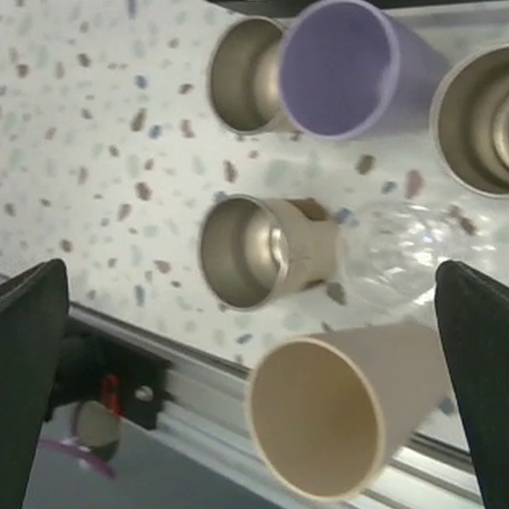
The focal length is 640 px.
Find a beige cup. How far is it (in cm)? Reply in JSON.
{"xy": [321, 415], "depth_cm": 38.8}
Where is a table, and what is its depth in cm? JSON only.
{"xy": [81, 46], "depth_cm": 65.6}
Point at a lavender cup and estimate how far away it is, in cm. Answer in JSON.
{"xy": [341, 67], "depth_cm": 39.7}
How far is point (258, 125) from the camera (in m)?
0.464
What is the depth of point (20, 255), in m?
0.738
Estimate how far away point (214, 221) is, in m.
0.447
